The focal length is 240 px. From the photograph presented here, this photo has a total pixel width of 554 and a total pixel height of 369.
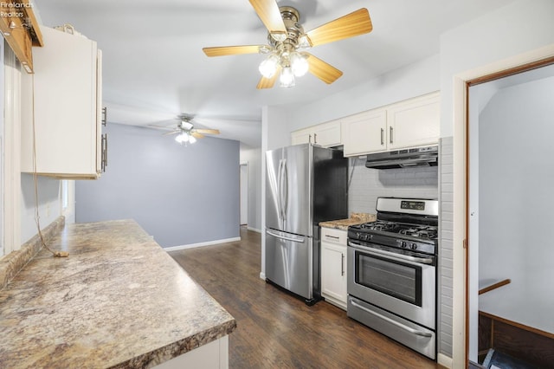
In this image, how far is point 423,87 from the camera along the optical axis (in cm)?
225

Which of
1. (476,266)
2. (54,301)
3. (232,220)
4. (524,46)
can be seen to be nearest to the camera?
(54,301)

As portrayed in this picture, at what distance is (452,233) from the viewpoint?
71.0 inches

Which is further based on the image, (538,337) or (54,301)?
(538,337)

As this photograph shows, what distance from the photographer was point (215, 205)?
5.57 meters

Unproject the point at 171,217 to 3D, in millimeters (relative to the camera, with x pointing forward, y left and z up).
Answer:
(5004, 2156, -683)

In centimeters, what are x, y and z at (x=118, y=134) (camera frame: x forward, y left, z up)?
(445, 290, 91)

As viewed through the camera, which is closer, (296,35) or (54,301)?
(54,301)

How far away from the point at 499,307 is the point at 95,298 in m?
3.56

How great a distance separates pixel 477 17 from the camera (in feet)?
5.53

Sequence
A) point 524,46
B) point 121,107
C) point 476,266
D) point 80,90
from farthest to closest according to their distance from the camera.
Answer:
1. point 121,107
2. point 476,266
3. point 524,46
4. point 80,90

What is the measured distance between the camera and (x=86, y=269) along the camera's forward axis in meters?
1.15

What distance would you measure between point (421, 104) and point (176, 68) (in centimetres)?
236

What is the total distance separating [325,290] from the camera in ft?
9.09

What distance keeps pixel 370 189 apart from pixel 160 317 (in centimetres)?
268

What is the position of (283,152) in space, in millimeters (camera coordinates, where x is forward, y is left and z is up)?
(3055, -81, 395)

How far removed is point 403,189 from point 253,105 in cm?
223

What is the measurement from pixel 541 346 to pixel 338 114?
3.03 m

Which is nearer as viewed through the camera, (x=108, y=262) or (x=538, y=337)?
(x=108, y=262)

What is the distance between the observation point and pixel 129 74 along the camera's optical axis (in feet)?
8.29

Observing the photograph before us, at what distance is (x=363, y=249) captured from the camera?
2.31 metres

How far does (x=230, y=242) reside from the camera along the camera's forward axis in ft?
18.6

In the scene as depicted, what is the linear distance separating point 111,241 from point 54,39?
1260 millimetres
